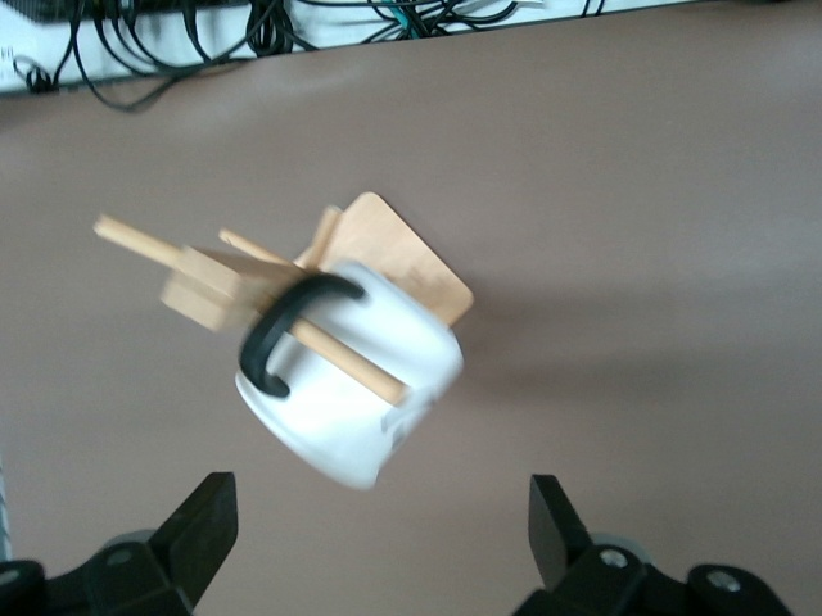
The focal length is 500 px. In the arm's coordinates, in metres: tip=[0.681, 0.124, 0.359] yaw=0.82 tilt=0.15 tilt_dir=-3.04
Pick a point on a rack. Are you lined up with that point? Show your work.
Rack: at (387, 250)
Going straight down, the gripper lands at: (445, 375)
Gap right in the image ≈ -0.058 m
Gap up in the image ≈ 0.132 m
Image right, in the arm's axes = (cos(yaw), sin(yaw)) = (cos(0.82), sin(0.82)) = (0.682, 0.731)
Image up, in the arm's axes = (-sin(yaw), cos(yaw)) = (-0.731, 0.682)
Move = gap right * image right + gap up * image up = -0.058 * (0.682, 0.731) + 0.132 * (-0.731, 0.682) = (-0.136, 0.048) m
Target = tip + move = (0.681, 0.124) + (-0.136, 0.048) = (0.545, 0.172) m
Distance to move = sqrt((-0.136)^2 + 0.048^2) = 0.144 m
Lined up (within 0.02 m)? 0.144 >= 0.02, so no
